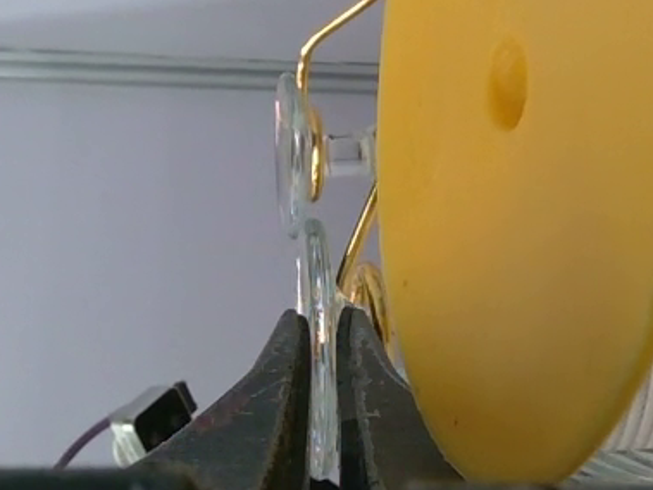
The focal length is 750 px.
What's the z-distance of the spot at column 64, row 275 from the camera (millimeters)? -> roughly 885 millimeters
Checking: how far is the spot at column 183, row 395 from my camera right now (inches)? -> roughly 19.5 inches
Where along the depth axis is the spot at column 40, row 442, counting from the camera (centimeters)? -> roughly 86.9 centimeters
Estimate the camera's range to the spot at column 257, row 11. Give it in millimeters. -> roughly 759 millimeters
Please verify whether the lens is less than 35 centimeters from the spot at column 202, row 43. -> no
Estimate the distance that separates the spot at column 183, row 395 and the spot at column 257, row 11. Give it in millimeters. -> roughly 430 millimeters
